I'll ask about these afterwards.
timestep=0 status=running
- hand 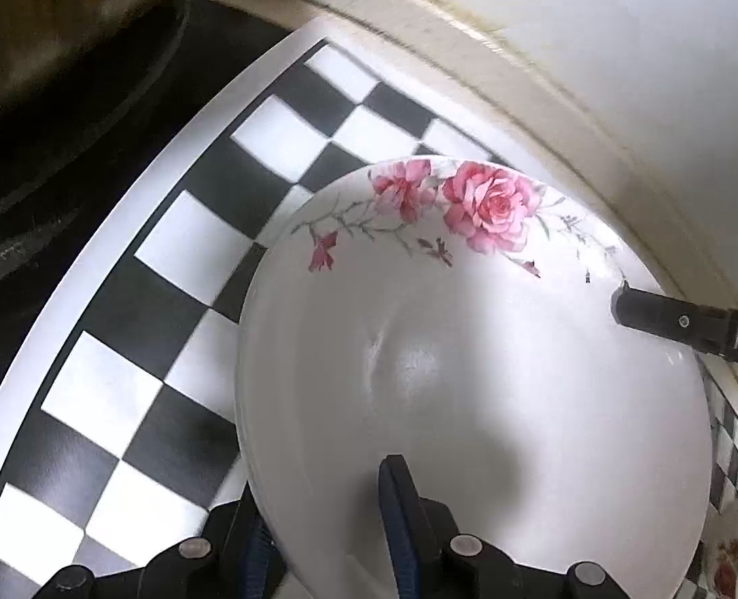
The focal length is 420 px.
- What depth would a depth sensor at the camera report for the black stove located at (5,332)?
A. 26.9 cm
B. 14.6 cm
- B
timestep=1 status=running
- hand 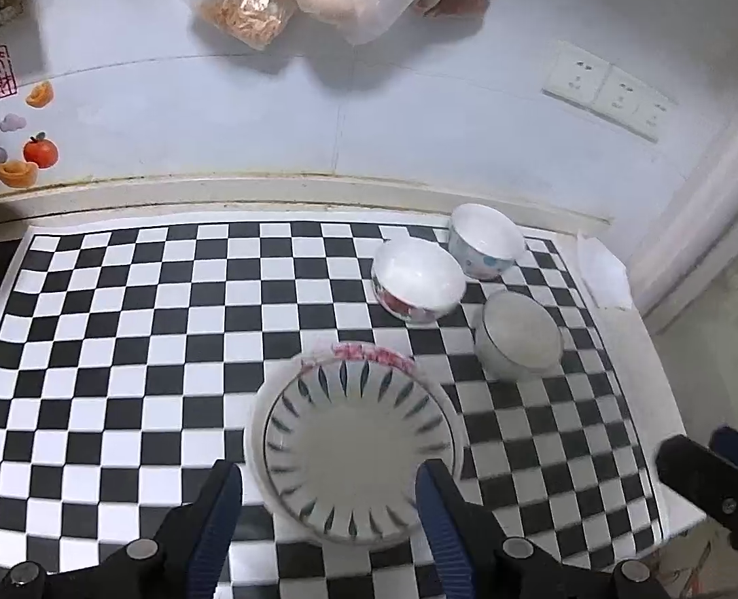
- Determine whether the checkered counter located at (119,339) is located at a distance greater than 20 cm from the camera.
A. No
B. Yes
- B
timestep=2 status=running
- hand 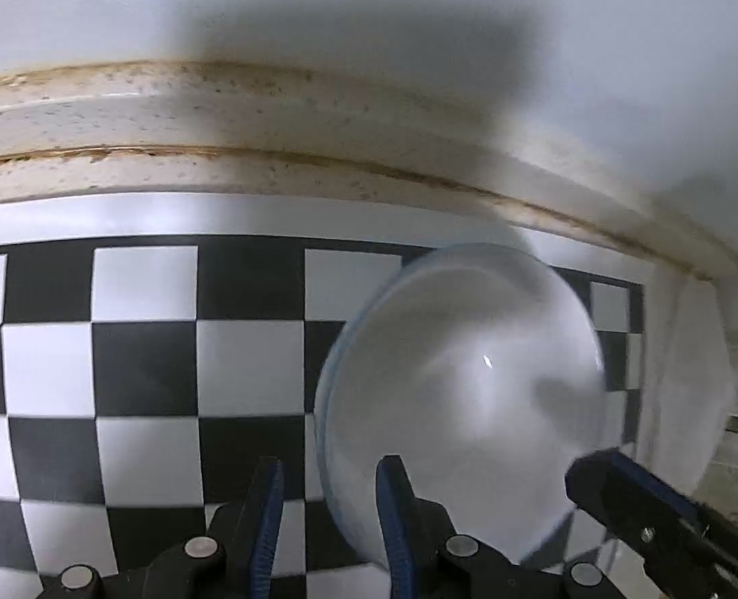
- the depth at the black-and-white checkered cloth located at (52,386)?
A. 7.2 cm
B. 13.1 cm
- B
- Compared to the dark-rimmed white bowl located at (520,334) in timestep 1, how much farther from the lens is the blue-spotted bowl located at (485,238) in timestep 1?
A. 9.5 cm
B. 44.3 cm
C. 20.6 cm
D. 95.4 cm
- A
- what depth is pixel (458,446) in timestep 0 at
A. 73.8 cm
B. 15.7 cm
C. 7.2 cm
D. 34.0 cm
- B
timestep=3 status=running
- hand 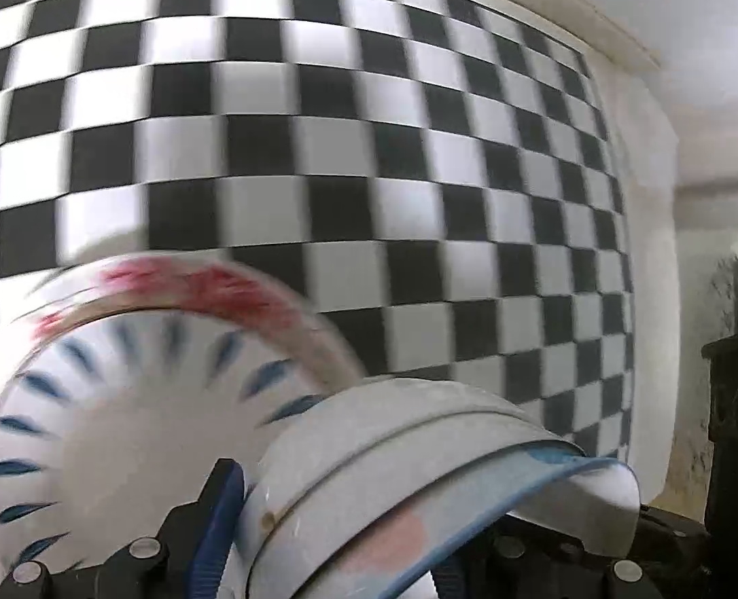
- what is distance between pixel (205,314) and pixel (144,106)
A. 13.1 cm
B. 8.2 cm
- A
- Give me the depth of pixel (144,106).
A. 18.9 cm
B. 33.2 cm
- A
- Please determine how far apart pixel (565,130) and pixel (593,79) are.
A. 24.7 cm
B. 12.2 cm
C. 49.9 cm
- B
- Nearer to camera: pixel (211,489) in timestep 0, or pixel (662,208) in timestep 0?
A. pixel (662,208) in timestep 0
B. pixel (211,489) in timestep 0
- B
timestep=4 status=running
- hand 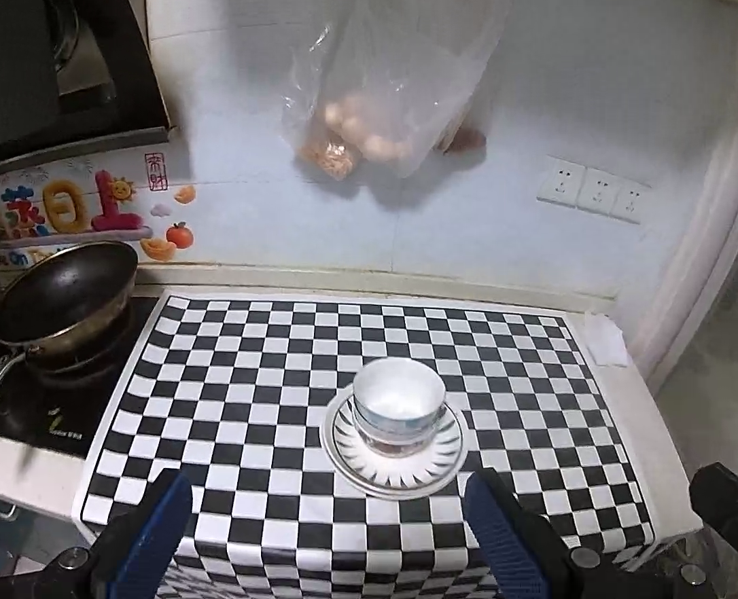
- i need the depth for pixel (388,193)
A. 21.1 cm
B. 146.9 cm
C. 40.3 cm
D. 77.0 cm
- D
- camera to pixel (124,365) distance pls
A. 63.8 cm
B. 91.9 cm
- A
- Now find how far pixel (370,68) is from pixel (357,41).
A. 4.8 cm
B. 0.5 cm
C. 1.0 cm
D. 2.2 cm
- A
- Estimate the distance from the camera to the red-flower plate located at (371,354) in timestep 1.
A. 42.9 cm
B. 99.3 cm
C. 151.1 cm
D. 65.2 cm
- A
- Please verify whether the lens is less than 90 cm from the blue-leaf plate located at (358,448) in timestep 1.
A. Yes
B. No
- A
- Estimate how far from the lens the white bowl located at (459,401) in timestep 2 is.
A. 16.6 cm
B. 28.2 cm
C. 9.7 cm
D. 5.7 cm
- A
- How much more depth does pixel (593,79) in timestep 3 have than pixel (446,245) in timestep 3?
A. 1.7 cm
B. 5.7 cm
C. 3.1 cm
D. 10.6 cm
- D
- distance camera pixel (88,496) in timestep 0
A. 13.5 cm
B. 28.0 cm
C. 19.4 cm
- A
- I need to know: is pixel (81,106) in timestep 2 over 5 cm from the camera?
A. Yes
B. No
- A
